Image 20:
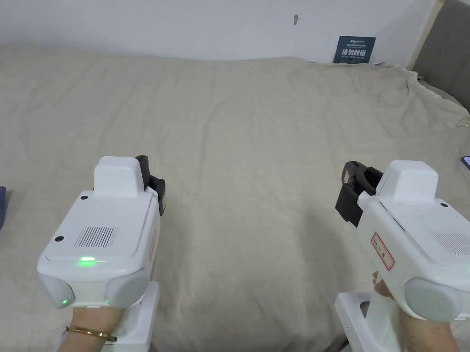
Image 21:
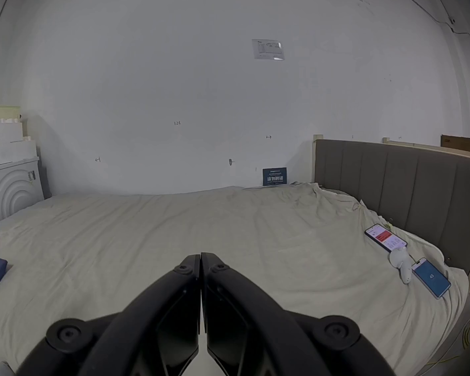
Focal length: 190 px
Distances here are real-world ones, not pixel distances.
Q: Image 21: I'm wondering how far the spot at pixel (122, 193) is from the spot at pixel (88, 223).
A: ~0.58m
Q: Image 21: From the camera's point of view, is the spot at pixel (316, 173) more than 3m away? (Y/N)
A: N
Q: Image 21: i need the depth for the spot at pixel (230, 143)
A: ~1.22m
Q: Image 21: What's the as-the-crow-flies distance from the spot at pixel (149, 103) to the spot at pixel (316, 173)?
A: ~1.21m
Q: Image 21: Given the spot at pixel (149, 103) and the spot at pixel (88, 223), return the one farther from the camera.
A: The spot at pixel (149, 103)
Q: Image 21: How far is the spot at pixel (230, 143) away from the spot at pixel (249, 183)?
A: ~0.31m
